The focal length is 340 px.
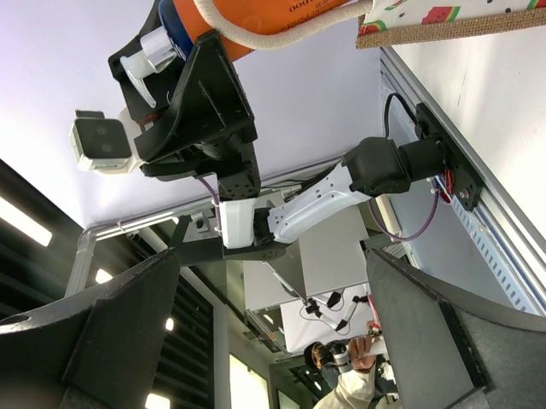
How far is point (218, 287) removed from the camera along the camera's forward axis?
4.387 metres

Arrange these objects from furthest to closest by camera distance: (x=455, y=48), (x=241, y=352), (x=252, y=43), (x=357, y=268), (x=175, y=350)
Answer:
(x=241, y=352) → (x=175, y=350) → (x=357, y=268) → (x=455, y=48) → (x=252, y=43)

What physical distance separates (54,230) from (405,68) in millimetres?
2580

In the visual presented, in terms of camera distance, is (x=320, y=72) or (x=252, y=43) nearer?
(x=252, y=43)

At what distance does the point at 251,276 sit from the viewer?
2592mm

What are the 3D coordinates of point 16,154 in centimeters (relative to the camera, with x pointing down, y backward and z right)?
(-12.8, -78.9, -62.1)

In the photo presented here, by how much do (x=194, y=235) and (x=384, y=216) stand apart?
0.594 metres

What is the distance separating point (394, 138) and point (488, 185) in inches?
15.33

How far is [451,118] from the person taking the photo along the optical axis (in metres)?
0.482

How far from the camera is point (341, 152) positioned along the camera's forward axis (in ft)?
3.052

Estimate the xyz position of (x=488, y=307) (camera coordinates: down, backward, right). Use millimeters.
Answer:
(23, -78, 50)

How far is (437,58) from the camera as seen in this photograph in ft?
1.564

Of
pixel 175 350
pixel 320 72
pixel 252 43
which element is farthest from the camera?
pixel 175 350

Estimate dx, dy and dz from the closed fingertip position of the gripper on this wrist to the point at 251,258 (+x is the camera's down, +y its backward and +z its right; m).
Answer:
(0.078, -0.498, -0.047)

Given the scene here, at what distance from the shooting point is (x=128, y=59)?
0.277m

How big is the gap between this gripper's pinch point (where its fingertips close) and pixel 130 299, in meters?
0.067

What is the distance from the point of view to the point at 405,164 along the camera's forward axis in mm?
514

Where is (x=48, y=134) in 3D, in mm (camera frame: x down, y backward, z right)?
(-170, -760, -525)

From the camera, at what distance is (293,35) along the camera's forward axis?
21.7 cm

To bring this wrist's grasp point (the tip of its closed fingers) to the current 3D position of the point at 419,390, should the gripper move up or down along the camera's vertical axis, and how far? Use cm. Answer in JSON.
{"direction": "down", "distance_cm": 3.2}

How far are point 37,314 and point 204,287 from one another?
443.8 cm

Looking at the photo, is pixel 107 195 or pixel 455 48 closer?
pixel 455 48

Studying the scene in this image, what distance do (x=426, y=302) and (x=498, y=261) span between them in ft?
1.503

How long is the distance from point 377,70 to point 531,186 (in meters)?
0.495

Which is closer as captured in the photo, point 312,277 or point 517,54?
point 517,54

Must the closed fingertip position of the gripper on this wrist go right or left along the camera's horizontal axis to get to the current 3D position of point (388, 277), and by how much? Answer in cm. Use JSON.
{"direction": "right", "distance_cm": 4.1}

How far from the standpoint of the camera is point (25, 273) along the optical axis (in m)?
2.084
